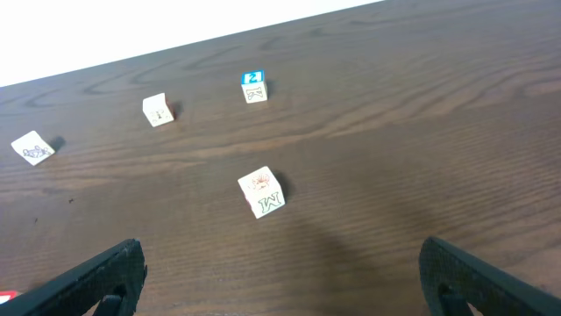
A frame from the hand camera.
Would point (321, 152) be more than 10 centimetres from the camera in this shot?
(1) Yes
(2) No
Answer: 1
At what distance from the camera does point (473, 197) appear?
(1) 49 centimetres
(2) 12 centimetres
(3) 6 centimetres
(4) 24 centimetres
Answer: 4
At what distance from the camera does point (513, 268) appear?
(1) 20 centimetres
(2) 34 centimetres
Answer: 1
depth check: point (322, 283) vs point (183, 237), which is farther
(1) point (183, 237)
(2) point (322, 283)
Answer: 1
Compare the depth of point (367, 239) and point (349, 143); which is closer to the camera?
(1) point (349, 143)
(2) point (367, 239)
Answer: 2
